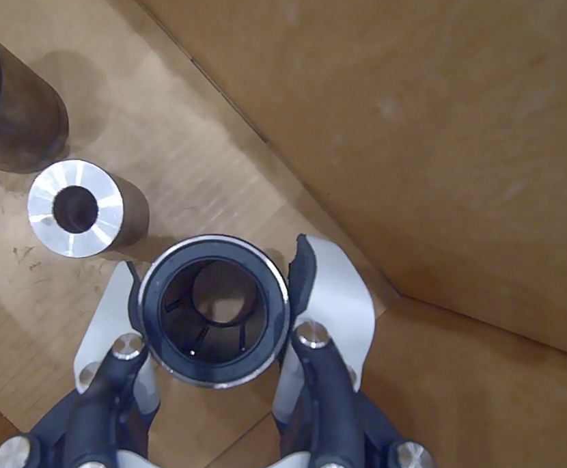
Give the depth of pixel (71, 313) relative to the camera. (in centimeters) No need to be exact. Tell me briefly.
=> Along the camera's viewing axis, pixel (71, 313) is 16 cm out.
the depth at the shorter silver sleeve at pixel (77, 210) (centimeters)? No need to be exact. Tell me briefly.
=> The shorter silver sleeve at pixel (77, 210) appears at a camera distance of 12 cm.
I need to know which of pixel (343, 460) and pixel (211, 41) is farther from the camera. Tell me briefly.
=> Depth comparison of pixel (343, 460) and pixel (211, 41): the farther is pixel (211, 41).
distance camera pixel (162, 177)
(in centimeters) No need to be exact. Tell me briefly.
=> Pixel (162, 177) has a depth from the camera of 17 cm.
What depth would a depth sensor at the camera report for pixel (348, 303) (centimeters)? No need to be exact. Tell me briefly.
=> The camera is separated from pixel (348, 303) by 9 cm.
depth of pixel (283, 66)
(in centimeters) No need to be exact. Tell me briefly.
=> From the lens, pixel (283, 66) is about 11 cm away.
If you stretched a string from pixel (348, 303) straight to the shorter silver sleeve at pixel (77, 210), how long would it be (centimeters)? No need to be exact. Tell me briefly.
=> distance from pixel (348, 303) to the shorter silver sleeve at pixel (77, 210) is roughly 11 cm
